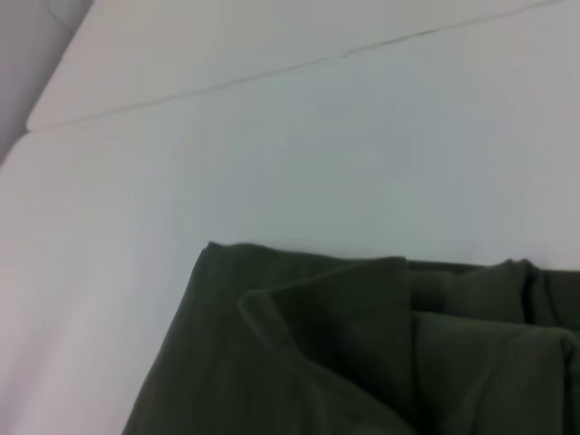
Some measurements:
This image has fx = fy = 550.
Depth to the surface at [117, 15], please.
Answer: Approximately 78.1 centimetres
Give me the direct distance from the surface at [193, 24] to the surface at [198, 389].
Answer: Approximately 44.1 centimetres
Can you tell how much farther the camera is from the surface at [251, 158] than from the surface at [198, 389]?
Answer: Approximately 10.7 centimetres
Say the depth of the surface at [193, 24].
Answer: Approximately 62.5 centimetres
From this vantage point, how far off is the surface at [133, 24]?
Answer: Approximately 73.0 centimetres
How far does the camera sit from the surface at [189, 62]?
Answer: Approximately 58.3 centimetres
